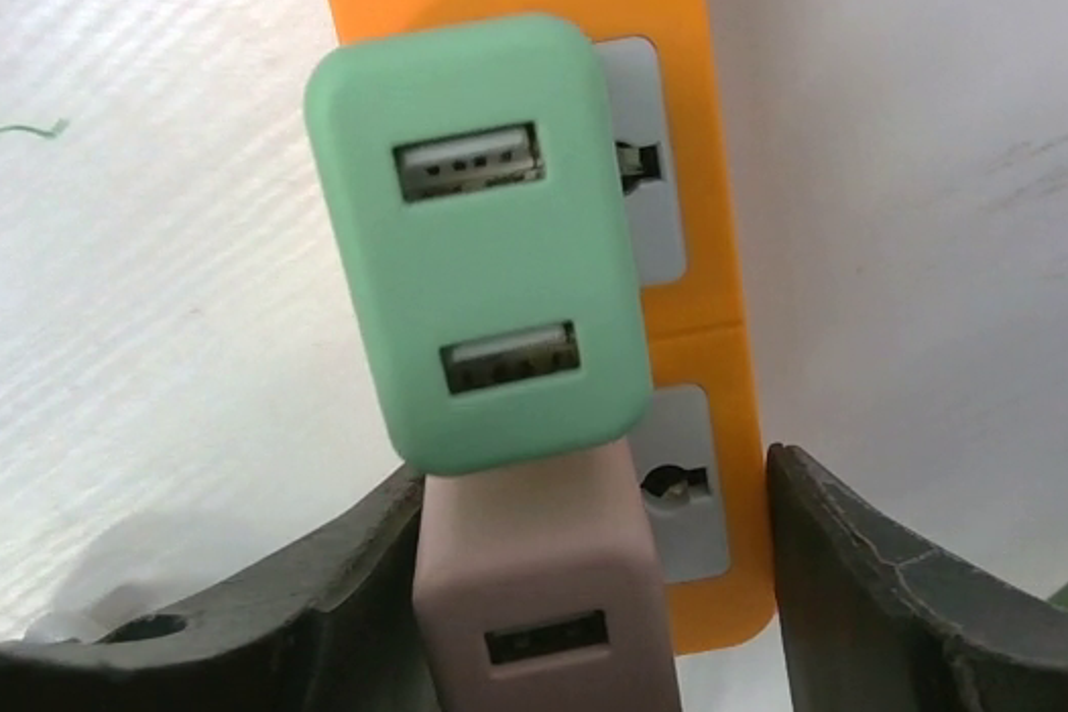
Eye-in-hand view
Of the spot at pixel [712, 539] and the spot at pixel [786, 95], the spot at pixel [712, 539] is higher.
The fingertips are 2.4 centimeters off the work surface.
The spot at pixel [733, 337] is 3.5 centimeters above the work surface.
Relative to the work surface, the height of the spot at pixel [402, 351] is 8.2 centimeters.
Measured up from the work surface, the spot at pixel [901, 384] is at 0.0 centimeters.
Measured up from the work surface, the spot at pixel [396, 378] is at 8.2 centimeters.
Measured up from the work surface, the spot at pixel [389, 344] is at 8.2 centimeters.
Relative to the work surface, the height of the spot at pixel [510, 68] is 7.8 centimeters.
